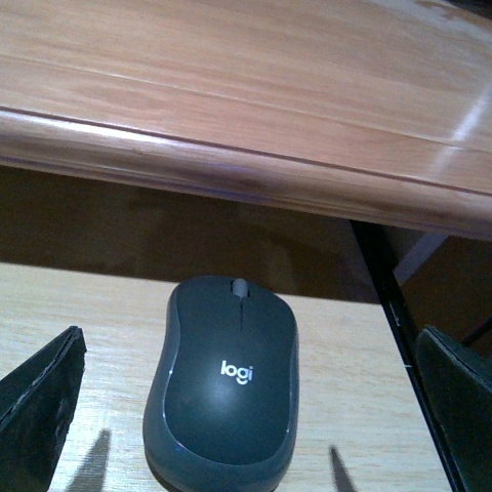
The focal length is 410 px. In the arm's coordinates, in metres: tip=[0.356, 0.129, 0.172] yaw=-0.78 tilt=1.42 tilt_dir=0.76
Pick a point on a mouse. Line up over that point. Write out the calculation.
Mouse: pixel (220, 409)
Going straight down, the gripper lands at: (211, 435)
Offset right in the image ≈ 0.003 m
Offset up in the image ≈ 0.007 m
Image right, in the arm's axes = (cos(yaw), sin(yaw)) = (cos(-0.78), sin(-0.78)) = (0.711, -0.703)
Image up, in the arm's axes = (-sin(yaw), cos(yaw)) = (0.703, 0.711)
Move = offset right · image right + offset up · image up = 0.003 · (0.711, -0.703) + 0.007 · (0.703, 0.711) = (0.007, 0.003) m
New position = tip + move = (0.356, 0.129) + (0.007, 0.003) = (0.363, 0.132) m
Distance to move = √(0.007² + 0.003²) = 0.008 m
Lined up already (within 0.02 m)? 0.008 < 0.02, so yes
